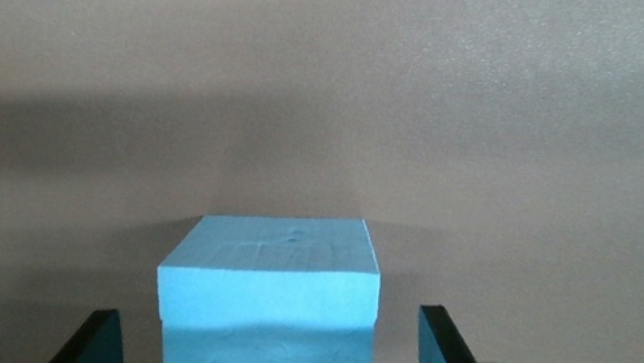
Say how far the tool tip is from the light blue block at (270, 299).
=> 3.0 cm
